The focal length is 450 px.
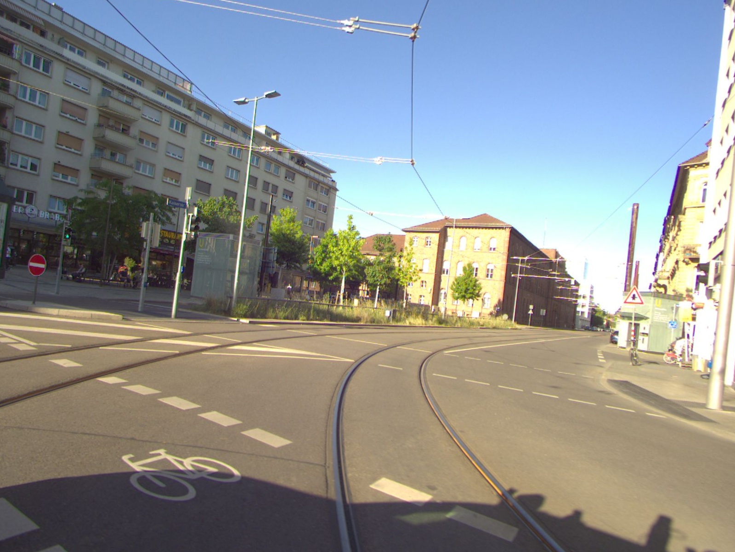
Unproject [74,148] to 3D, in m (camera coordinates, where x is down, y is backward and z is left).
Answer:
(-11.21, -40.17, 26.84)

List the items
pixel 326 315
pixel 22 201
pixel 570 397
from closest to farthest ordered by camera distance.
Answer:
pixel 570 397
pixel 326 315
pixel 22 201

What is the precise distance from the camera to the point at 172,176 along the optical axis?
49.3 m

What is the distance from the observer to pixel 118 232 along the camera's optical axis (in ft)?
102

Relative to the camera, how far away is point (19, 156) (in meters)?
36.4

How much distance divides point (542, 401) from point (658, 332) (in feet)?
107

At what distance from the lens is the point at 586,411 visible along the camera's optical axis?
8638 millimetres

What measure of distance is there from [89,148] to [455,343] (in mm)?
38800

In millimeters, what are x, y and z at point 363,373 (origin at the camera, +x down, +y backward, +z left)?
(1970, -9478, 103)

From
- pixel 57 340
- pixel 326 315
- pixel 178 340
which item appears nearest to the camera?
pixel 57 340

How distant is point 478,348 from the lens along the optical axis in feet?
67.1

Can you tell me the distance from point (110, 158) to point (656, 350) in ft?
173

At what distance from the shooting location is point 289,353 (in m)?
10.9

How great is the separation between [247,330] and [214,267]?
50.2 feet

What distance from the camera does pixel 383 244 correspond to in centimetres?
5435

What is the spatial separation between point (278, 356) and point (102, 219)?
87.3ft

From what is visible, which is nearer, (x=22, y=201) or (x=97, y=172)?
(x=22, y=201)

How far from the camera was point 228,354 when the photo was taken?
9716 mm

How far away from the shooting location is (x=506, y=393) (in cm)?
939

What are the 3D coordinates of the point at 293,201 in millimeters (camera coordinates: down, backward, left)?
(-10580, -67164, 11141)

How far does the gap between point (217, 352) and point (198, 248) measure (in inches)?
883

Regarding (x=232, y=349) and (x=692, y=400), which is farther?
(x=692, y=400)
